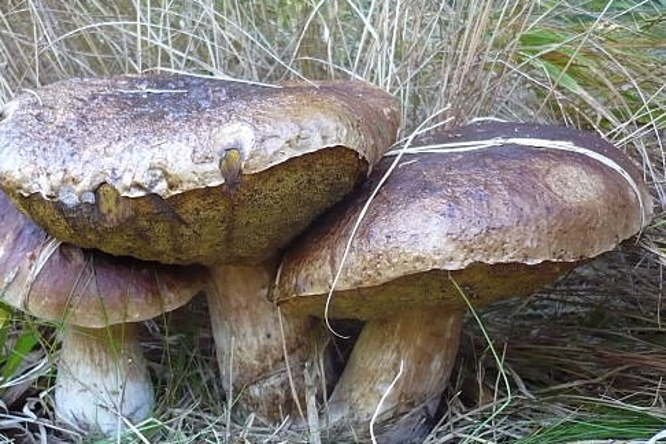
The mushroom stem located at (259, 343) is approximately 54 mm in width.
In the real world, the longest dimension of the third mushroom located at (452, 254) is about 164 mm.
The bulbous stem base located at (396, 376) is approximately 52 mm in width.
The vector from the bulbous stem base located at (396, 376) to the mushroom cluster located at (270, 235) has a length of 105 mm.
